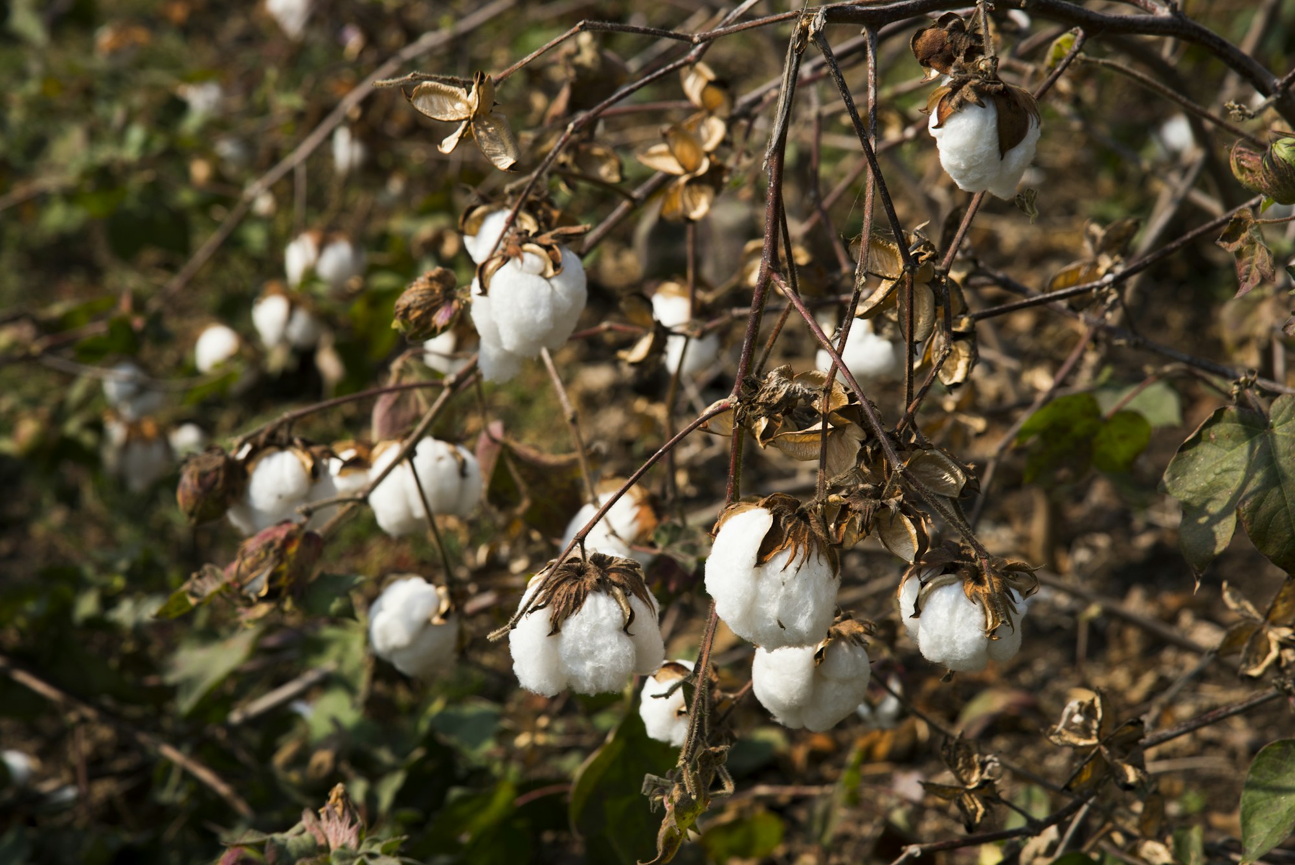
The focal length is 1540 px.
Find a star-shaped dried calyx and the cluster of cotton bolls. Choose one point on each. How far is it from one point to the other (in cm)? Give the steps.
Star-shaped dried calyx: pixel (589, 580), depth: about 67.4 cm
Cluster of cotton bolls: pixel (522, 300), depth: about 74.5 cm
Difference in the image plane: about 13.3 cm
Depth difference = 74.5 - 67.4 = 7.1 cm
Straight-line distance = sqrt(difference in the image plane^2 + depth difference^2) = sqrt(13.3^2 + 7.1^2) = 15.1 cm
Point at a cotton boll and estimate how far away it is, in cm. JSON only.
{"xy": [981, 149], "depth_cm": 65.6}
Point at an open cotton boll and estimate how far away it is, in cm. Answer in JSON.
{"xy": [769, 586], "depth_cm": 62.3}
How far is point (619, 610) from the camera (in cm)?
67.0
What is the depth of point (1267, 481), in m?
0.73
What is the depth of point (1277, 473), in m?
0.73
